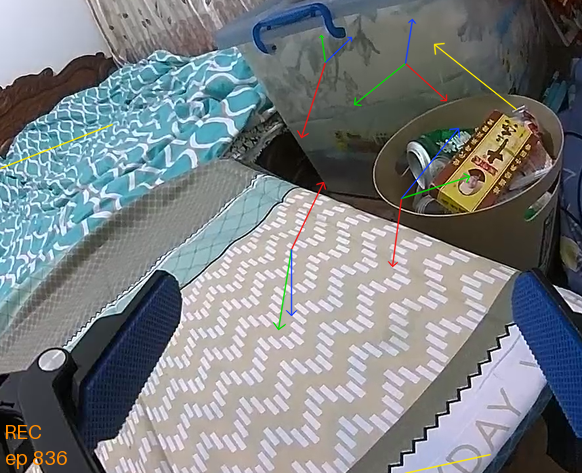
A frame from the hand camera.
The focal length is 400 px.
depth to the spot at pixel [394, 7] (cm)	41.6
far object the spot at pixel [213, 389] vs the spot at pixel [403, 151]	spot at pixel [403, 151]
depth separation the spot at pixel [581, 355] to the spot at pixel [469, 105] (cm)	39.4
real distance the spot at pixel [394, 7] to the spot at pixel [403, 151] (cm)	18.2
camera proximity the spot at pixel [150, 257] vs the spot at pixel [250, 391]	spot at pixel [250, 391]
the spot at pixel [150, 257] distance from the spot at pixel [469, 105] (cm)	46.7
